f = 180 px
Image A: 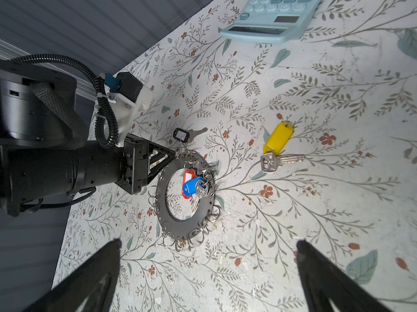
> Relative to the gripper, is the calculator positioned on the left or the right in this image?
right
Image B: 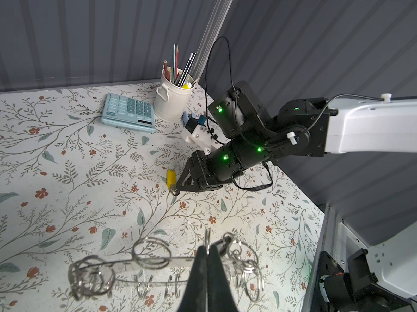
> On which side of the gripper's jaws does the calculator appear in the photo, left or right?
left
